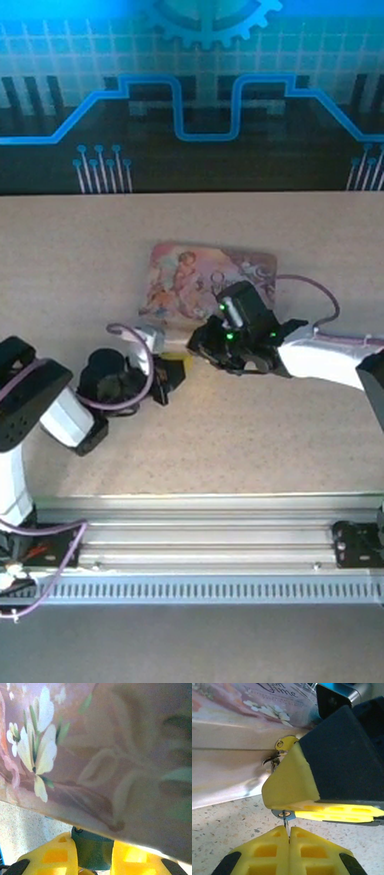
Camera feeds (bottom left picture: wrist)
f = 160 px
Question: Does the rigid padlock @ (x=90, y=853) lie closer than 6.8 centimeters to the tips of the claw?
Answer: Yes.

